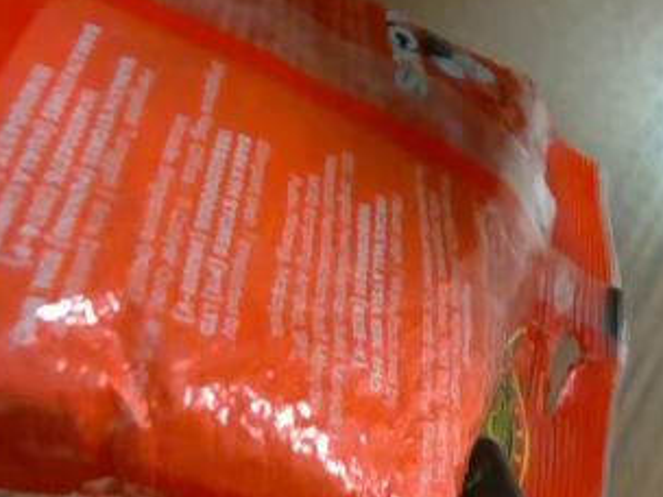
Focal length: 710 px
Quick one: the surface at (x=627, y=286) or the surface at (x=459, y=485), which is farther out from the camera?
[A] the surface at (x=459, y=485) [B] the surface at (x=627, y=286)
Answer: B
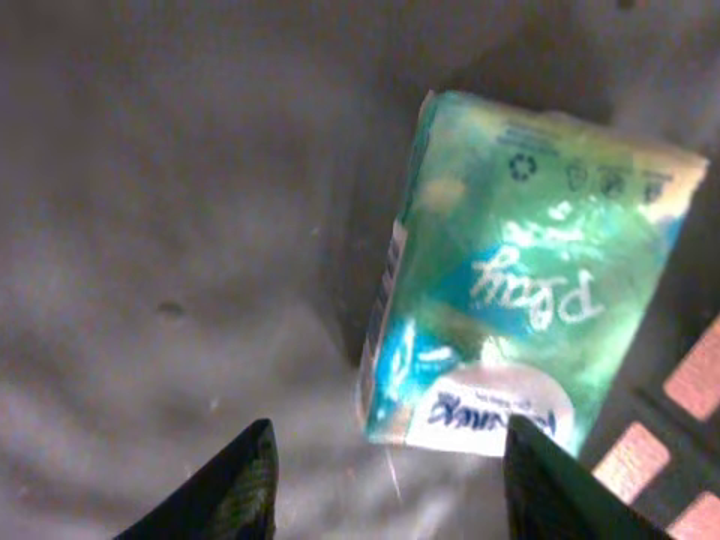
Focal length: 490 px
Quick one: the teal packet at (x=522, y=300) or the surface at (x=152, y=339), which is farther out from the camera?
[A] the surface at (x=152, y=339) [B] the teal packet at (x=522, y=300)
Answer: A
